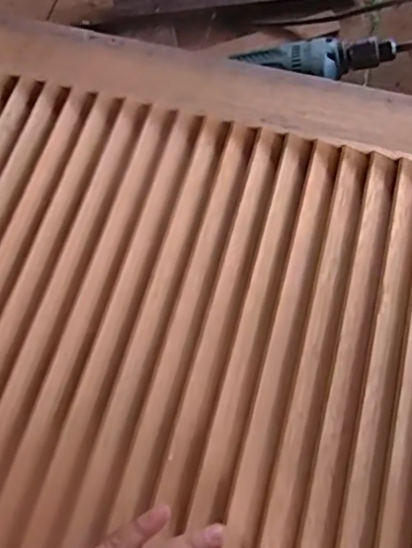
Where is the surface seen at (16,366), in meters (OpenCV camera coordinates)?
(-0.143, 0.068, 0.482)

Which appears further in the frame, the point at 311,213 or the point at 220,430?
the point at 311,213

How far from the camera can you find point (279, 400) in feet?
1.51

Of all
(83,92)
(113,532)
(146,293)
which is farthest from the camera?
(83,92)

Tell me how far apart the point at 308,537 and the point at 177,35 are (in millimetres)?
537

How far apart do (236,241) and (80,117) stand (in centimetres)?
18.6

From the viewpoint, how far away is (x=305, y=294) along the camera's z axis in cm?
48.3

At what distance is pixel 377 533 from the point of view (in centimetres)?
43.0

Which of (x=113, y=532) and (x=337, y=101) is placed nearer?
(x=113, y=532)

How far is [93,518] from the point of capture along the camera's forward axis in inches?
17.35

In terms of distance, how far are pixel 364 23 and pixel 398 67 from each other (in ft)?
0.24

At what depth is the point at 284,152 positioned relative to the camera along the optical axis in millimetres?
520

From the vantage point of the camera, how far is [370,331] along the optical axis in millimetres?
471

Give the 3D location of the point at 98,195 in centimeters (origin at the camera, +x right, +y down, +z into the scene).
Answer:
(-9.2, -6.8, 52.0)

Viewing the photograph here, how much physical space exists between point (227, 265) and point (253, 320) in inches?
1.94

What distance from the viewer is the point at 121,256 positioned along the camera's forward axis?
19.80 inches

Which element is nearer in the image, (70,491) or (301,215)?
(70,491)

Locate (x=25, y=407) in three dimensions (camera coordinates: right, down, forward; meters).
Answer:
(-0.133, 0.096, 0.474)

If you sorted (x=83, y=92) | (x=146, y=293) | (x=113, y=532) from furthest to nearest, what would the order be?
(x=83, y=92) > (x=146, y=293) > (x=113, y=532)

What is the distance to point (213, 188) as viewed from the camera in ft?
1.68

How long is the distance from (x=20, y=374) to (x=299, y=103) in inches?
12.64

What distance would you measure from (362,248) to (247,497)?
0.21 meters

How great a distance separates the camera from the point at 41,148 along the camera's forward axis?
535 mm
